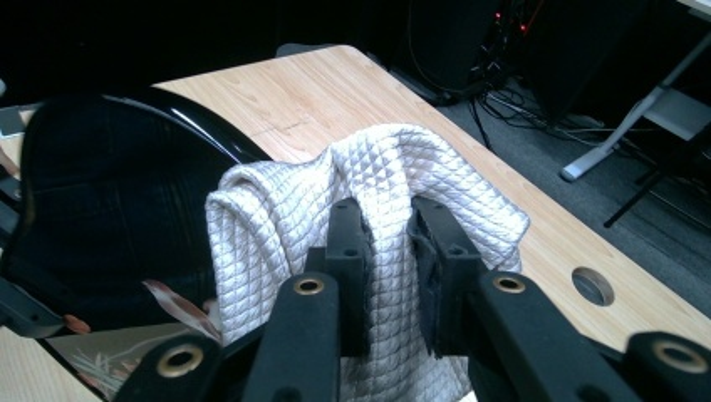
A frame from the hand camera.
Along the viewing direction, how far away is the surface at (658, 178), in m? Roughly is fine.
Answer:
about 1.3 m
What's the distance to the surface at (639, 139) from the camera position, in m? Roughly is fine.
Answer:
about 1.8 m
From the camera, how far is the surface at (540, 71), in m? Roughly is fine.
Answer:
about 1.8 m
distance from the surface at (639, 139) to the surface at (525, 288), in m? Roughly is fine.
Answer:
about 2.2 m
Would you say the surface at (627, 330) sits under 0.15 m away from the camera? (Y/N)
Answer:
N
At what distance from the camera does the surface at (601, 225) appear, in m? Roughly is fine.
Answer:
about 1.4 m
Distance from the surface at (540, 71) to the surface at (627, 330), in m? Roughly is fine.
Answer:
about 1.7 m
